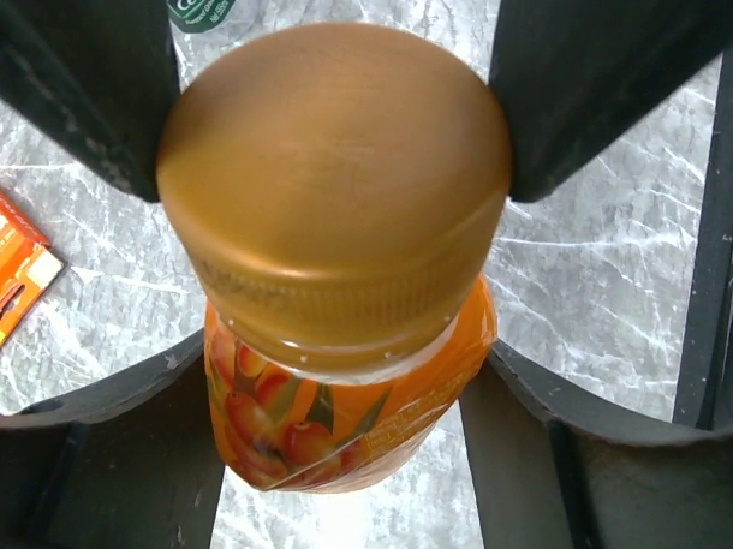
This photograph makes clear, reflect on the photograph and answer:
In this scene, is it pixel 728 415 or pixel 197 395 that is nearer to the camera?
pixel 197 395

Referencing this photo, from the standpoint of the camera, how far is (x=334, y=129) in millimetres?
55

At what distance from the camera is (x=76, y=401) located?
3.14 inches

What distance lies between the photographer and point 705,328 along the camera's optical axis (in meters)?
0.29

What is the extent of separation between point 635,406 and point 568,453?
265 mm

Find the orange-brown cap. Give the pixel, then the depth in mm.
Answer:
[334,184], 52 mm

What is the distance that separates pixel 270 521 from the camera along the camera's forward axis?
311 mm

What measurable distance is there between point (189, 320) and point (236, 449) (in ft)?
0.86

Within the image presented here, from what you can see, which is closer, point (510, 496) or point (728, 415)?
point (510, 496)

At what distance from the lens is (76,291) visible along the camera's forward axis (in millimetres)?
358

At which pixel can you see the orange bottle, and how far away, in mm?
[337, 415], 93 mm

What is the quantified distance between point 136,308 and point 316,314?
1.104 ft

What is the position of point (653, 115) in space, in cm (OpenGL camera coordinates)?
(19.0, 10.5, -30.6)

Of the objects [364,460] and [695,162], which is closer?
[364,460]

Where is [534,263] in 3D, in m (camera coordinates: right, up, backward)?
(0.110, 0.007, -0.307)

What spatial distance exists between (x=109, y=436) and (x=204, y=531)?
5.5cm

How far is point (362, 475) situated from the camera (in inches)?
4.40

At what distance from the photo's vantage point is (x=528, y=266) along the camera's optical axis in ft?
1.01

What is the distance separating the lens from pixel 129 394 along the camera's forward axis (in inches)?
3.32
